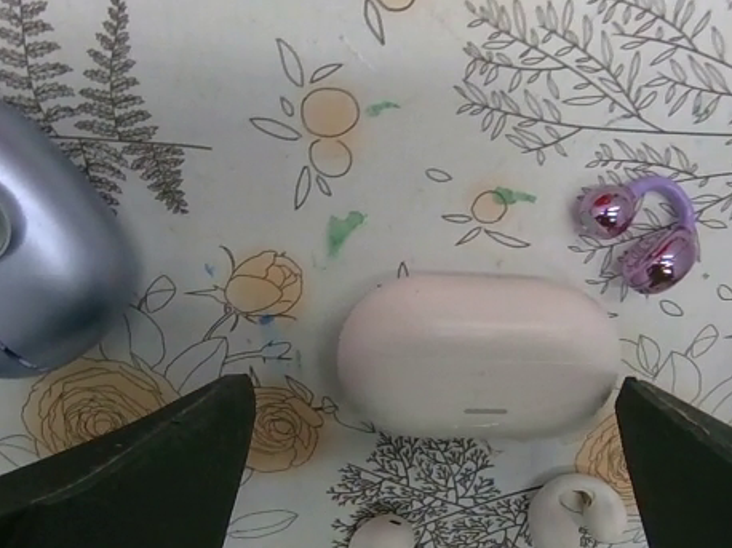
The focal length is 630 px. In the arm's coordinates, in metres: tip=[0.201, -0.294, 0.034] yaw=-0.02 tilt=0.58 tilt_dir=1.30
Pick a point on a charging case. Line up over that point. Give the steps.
Charging case: pixel (448, 353)
Where the gripper would land: (435, 394)
Offset right in the image ~ 0.002 m
Offset up in the image ~ 0.012 m
Image right, in the arm's axes = (cos(yaw), sin(yaw)) = (cos(-0.02), sin(-0.02)) = (1.000, -0.020)
Image up, in the arm's axes = (-sin(yaw), cos(yaw)) = (0.020, 1.000)
Move = offset right * image right + offset up * image up = 0.002 * (1.000, -0.020) + 0.012 * (0.020, 1.000) = (0.002, 0.012) m
Target = tip + move = (0.201, -0.294) + (0.002, 0.012) = (0.203, -0.282) m
Distance to move = sqrt(0.002**2 + 0.012**2) = 0.012 m
Lined up before moving (within 0.02 m)? 0.012 < 0.02, so yes
